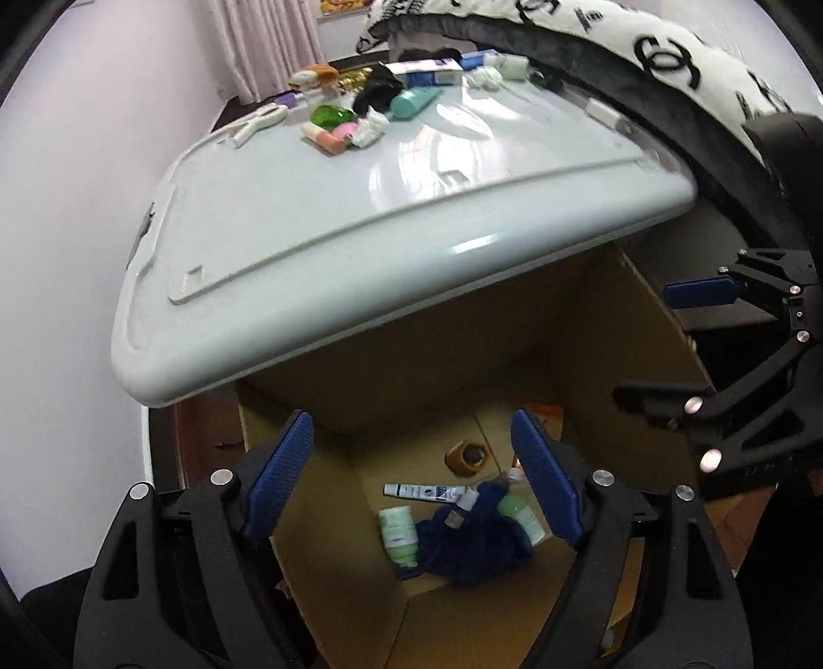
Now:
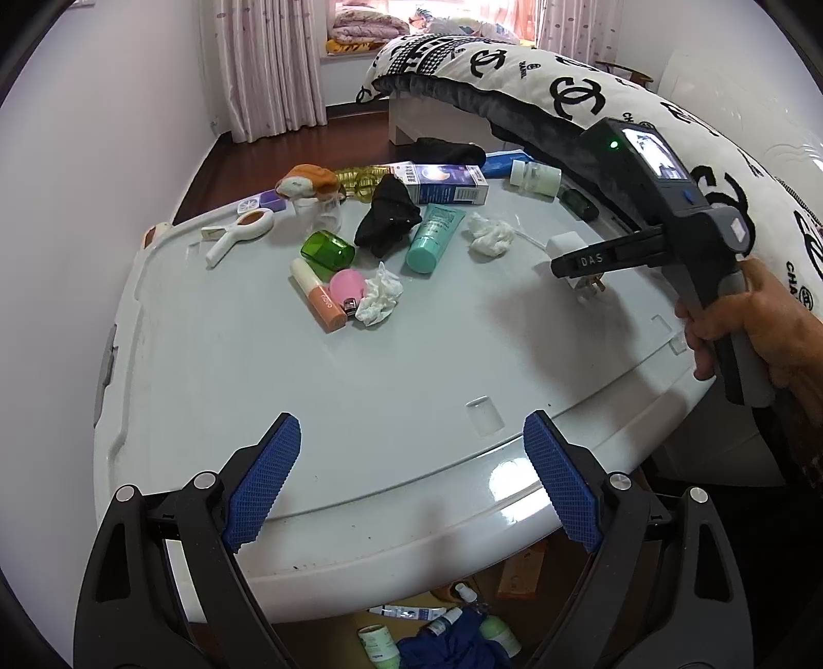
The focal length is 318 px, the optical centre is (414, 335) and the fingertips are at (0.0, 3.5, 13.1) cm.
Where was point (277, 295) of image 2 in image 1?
[291, 149]
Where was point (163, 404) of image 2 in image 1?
[193, 231]
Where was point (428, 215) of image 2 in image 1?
[411, 87]
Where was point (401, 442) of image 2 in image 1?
[384, 196]
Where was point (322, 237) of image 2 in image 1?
[326, 108]
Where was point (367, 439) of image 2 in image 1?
[357, 198]
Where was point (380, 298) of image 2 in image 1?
[370, 126]
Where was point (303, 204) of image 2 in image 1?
[311, 94]
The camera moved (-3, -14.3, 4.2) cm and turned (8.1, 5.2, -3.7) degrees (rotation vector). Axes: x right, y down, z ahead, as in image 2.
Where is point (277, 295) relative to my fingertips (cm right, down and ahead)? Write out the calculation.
Match in image 1: (291, 149)
Lens distortion: too large to triangulate
Estimated depth ≈ 26.4 cm
Right of the camera ≈ -12.3 cm
Down from the camera ≈ -3.5 cm
Offset = (right, down, depth) − fingertips = (-12.3, -3.5, 26.4) − (0.0, 3.5, 13.1) = (-12.3, -7.0, 13.3) cm
Is that point where the fingertips would close? no
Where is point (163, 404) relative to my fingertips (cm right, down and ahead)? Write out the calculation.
Match in image 1: (193, 231)
Lens distortion: too large to triangulate
Estimated depth ≈ 19.4 cm
Right of the camera ≈ -20.5 cm
Down from the camera ≈ 5.7 cm
Offset = (right, down, depth) − fingertips = (-20.5, 5.7, 19.4) − (0.0, 3.5, 13.1) = (-20.5, 2.2, 6.3) cm
Is that point where the fingertips would close? no
